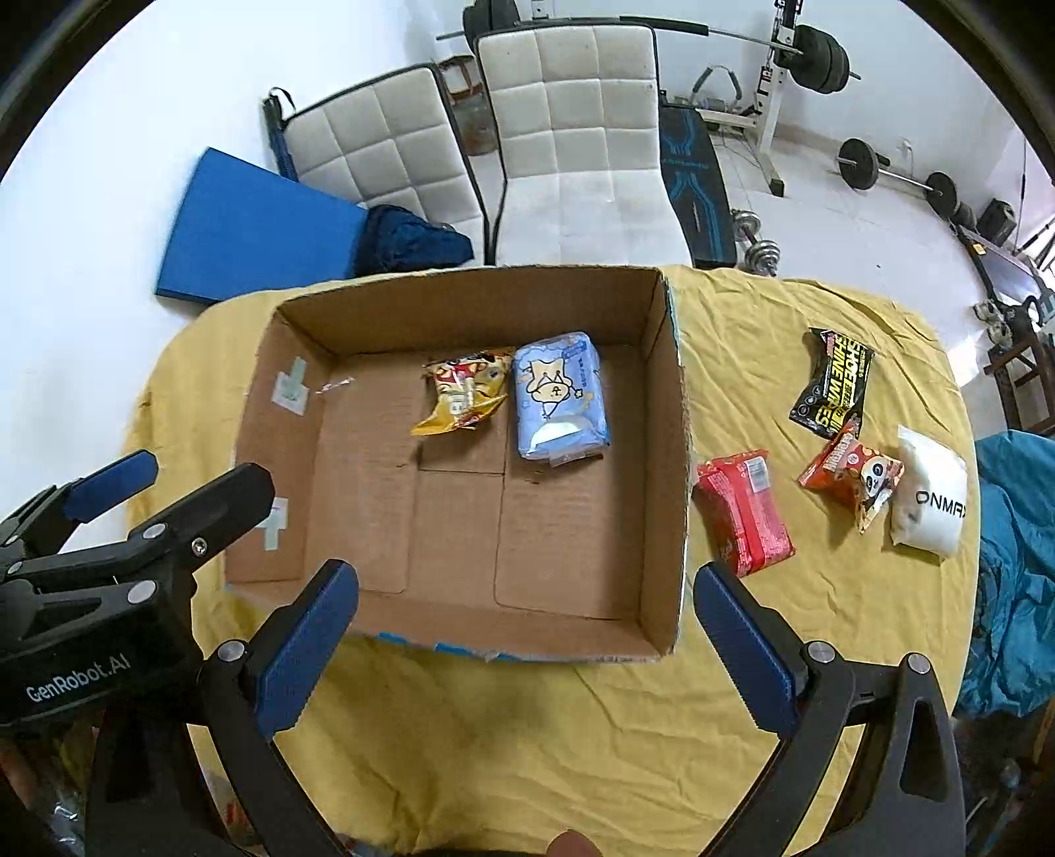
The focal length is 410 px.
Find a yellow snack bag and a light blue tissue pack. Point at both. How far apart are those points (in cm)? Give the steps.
Yellow snack bag: at (462, 393), depth ≈ 32.0 cm
Light blue tissue pack: at (561, 396), depth ≈ 31.7 cm
Difference across the image ≈ 7.8 cm
Depth difference = 32.0 - 31.7 = 0.3 cm
Total distance = √(difference across the image² + depth difference²) = √(7.8² + 0.3²) = 7.8 cm
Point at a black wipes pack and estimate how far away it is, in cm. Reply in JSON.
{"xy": [833, 383], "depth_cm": 30.3}
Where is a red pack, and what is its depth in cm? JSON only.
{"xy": [746, 511], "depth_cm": 28.6}
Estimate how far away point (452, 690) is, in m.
0.30
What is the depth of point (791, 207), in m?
1.22
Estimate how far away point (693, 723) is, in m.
0.26
